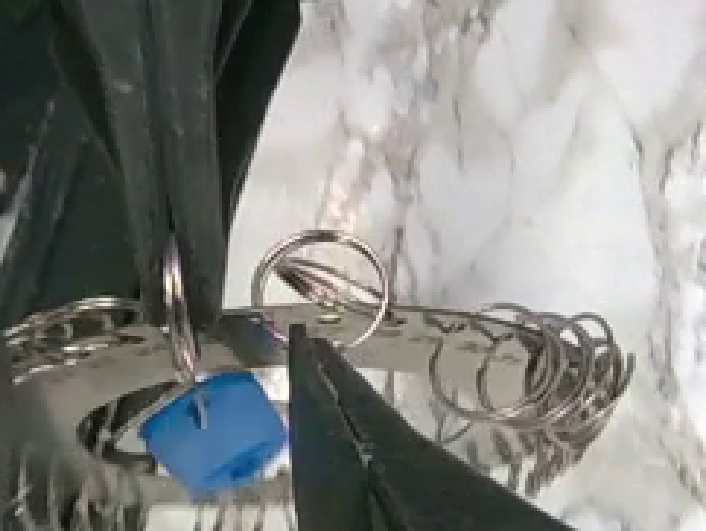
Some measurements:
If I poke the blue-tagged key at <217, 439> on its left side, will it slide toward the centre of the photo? Yes.
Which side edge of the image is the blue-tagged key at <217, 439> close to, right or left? Left.
